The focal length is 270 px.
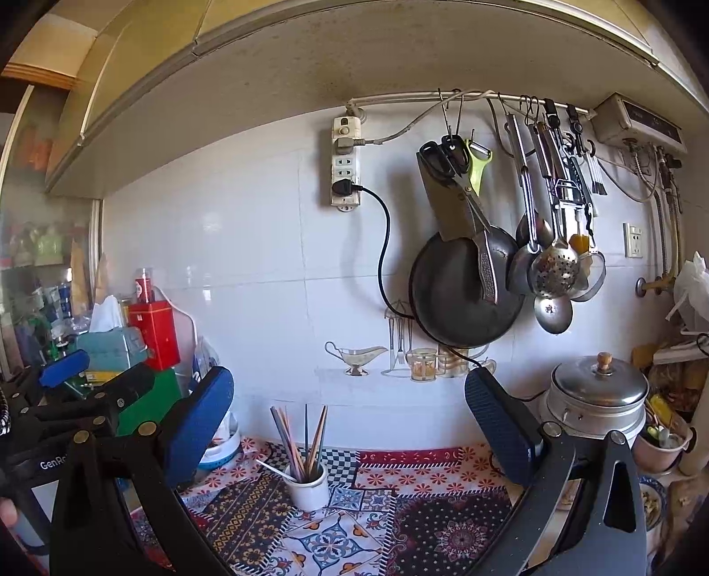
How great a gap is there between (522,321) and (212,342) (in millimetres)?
747

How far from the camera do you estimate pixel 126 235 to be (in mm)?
682

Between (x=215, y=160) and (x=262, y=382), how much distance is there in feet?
1.915

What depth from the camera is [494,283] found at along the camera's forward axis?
401mm

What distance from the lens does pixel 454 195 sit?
427 mm

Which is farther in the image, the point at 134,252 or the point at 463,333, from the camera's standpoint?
the point at 134,252

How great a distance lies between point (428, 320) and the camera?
0.485 metres

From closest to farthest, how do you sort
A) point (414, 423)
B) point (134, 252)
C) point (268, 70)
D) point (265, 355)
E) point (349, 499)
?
1. point (268, 70)
2. point (349, 499)
3. point (414, 423)
4. point (265, 355)
5. point (134, 252)

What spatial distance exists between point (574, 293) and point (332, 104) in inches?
25.16

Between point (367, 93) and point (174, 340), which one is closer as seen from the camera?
point (367, 93)

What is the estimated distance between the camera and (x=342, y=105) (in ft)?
1.687

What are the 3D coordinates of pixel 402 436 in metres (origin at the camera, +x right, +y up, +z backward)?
(0.116, -0.351, -0.575)

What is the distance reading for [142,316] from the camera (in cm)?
58.4

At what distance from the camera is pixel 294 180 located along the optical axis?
1.835 ft

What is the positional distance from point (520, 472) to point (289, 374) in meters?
0.603

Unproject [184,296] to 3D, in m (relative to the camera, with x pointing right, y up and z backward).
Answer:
(-0.462, -0.021, -0.648)

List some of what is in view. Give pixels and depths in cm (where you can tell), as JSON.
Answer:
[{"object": "pan", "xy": [462, 293], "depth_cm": 44.9}, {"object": "metal pot", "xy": [598, 400]}, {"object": "skimmer", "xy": [556, 266], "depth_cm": 38.9}]

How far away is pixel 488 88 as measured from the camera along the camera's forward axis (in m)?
0.392
